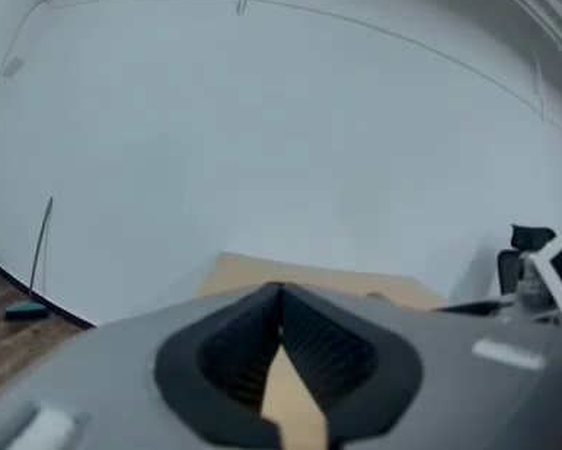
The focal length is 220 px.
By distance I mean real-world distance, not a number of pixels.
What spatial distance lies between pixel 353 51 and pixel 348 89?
0.233 meters

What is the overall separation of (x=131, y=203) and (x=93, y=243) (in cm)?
32.0

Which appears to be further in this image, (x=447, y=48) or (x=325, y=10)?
(x=447, y=48)

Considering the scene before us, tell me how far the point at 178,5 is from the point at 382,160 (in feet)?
4.523

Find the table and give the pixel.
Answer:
(306,280)

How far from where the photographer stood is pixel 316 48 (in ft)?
2.838

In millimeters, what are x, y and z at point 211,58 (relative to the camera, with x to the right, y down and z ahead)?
(-330, -779, 823)

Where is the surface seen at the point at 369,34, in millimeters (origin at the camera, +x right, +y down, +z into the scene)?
(506, -1009, 873)

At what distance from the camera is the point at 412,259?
43.36 inches

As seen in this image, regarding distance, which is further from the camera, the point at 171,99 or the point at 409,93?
the point at 409,93

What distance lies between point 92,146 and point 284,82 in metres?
1.014

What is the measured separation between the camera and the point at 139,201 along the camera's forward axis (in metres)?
0.907

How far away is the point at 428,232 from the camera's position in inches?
42.90

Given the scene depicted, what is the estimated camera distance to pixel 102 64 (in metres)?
0.752

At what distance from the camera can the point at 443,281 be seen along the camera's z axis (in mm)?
1155

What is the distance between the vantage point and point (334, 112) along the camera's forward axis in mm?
931

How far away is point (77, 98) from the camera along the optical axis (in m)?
0.768
